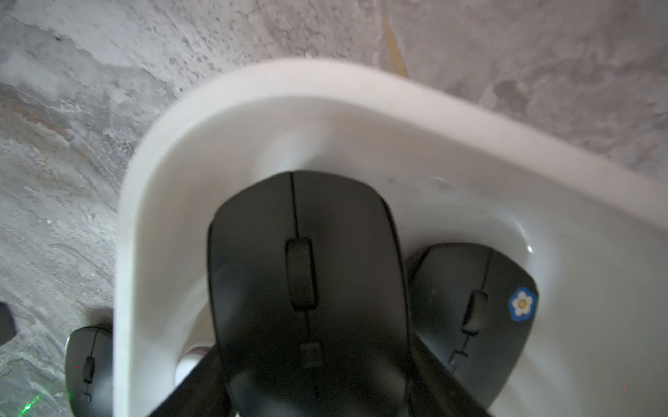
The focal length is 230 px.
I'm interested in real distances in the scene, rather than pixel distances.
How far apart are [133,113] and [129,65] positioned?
21 mm

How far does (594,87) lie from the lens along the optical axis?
0.281 ft

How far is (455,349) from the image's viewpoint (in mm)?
98

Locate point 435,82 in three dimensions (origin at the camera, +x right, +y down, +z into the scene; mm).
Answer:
(46, -46, 93)

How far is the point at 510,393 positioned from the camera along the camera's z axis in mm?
107

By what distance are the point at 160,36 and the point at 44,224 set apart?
14.7 cm

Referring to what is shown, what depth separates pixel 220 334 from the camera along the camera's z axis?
64mm

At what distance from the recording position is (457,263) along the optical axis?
0.315ft

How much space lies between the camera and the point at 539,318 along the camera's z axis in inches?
4.06

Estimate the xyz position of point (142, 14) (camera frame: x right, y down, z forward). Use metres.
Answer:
(-0.078, -0.079, 0.103)

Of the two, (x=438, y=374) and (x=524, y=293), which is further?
(x=524, y=293)

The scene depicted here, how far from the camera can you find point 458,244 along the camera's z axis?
99 mm

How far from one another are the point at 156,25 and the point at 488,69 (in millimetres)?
140

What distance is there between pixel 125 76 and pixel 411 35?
0.13 metres

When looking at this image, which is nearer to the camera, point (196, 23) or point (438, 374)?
point (438, 374)

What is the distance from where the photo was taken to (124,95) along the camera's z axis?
0.381 feet

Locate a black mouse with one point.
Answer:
(303, 260)

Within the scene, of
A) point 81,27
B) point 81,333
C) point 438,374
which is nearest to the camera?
point 438,374
